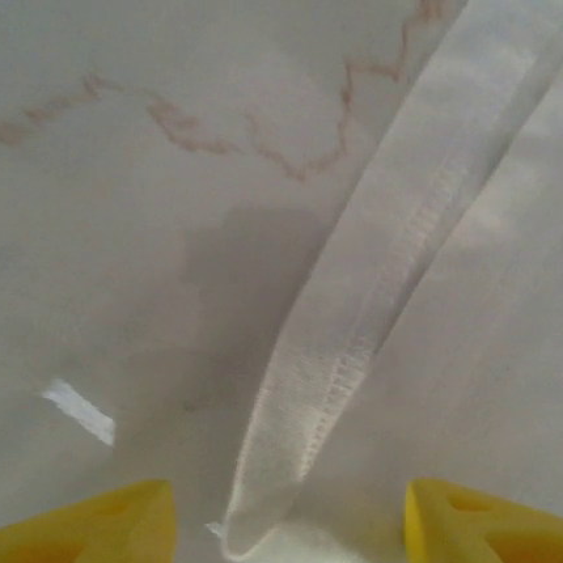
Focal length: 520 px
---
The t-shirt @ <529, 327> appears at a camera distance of 11.1 centimeters.
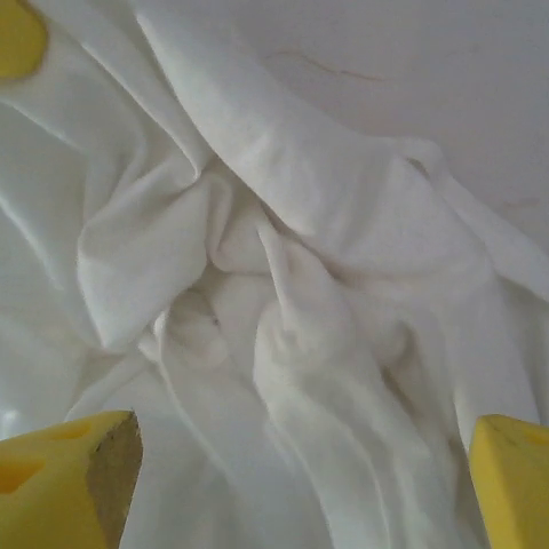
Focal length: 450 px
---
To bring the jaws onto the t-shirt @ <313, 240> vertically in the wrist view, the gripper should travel 0.7 centimeters up.
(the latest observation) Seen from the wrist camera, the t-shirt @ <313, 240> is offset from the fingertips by 0.3 centimeters right.
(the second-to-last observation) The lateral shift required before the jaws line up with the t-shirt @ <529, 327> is 5.2 centimeters right.
